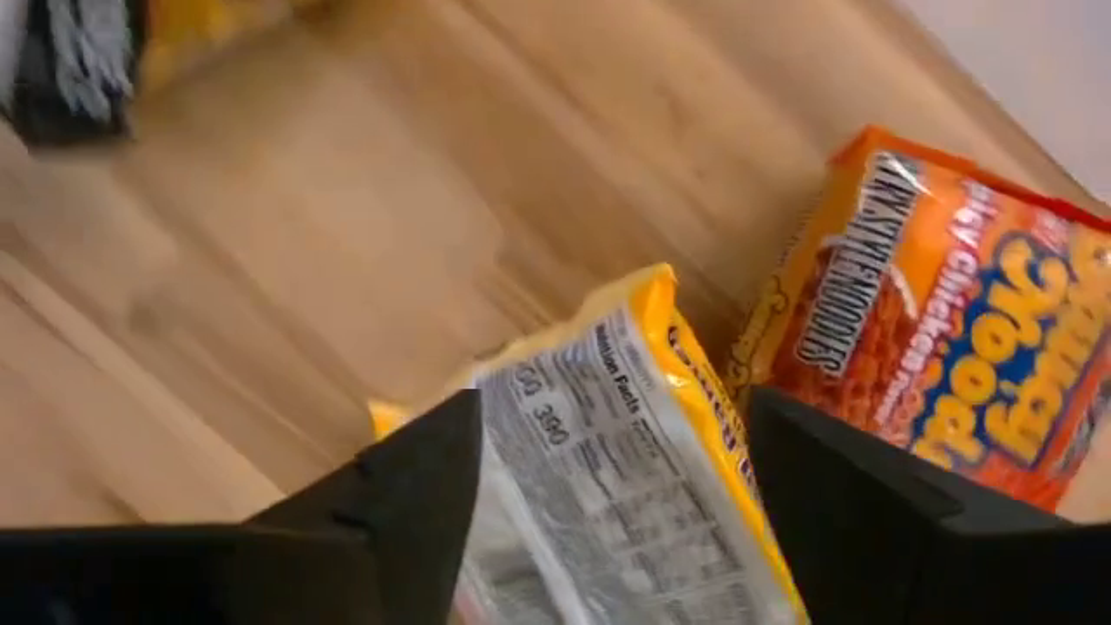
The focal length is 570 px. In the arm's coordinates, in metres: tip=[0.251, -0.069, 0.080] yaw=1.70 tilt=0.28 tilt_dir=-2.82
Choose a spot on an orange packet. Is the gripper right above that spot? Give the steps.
Orange packet: at (929, 332)
Where the gripper would land: (614, 368)
Offset right in the picture: about 0.092 m
Offset up in the picture: about 0.008 m
Picture right, in the arm's axes = (cos(yaw), sin(yaw)) = (cos(1.70), sin(1.70)) = (-0.129, 0.992)
Picture up, in the arm's axes = (-sin(yaw), cos(yaw)) = (-0.992, -0.129)
Move = offset right * picture right + offset up * picture up = 0.092 * (-0.129, 0.992) + 0.008 * (-0.992, -0.129) = (-0.020, 0.090) m
Goal = tip + move = (0.251, -0.069) + (-0.020, 0.090) = (0.231, 0.021) m
Length of the move = sqrt((-0.020)^2 + 0.090^2) = 0.092 m
Lined up (within 0.02 m)? 0.092 >= 0.02, so no
